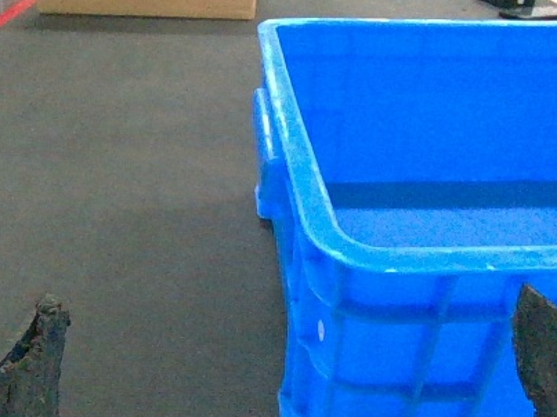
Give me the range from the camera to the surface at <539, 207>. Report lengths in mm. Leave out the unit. 533
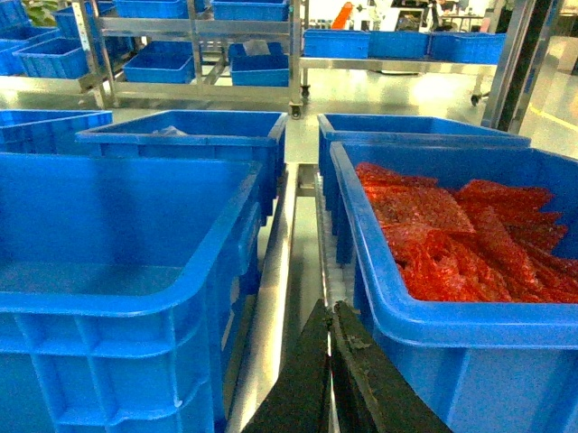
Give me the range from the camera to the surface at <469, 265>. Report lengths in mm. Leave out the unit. 369
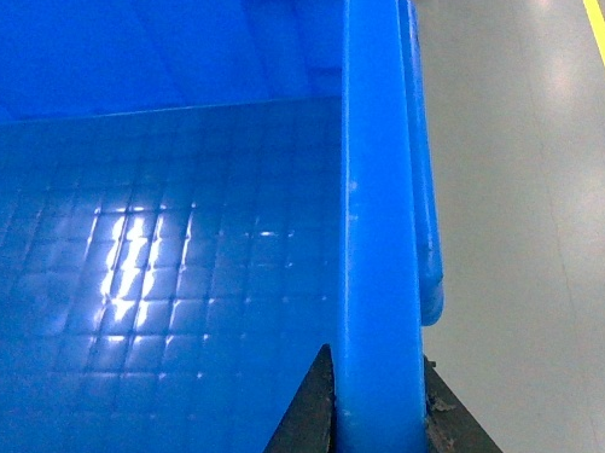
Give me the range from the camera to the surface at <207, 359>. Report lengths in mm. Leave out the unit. 258
